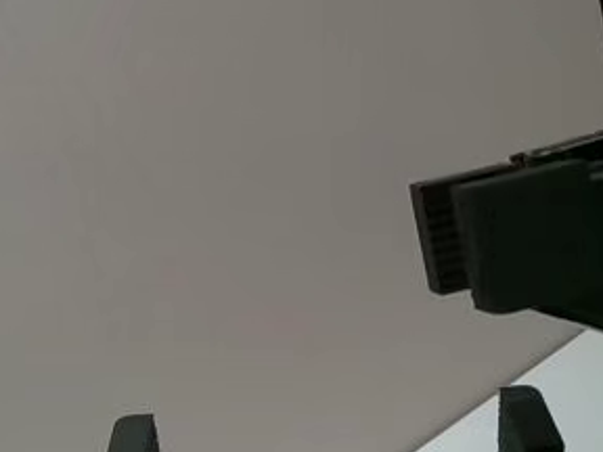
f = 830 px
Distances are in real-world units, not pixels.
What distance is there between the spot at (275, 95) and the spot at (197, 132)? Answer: 4.0 cm.
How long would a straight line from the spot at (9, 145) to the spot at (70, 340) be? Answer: 8.2 cm.
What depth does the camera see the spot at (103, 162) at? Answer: 32.7 cm.
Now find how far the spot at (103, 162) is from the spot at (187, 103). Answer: 4.2 cm.
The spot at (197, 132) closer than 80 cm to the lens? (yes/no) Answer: Yes.
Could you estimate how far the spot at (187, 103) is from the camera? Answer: 34.0 cm.
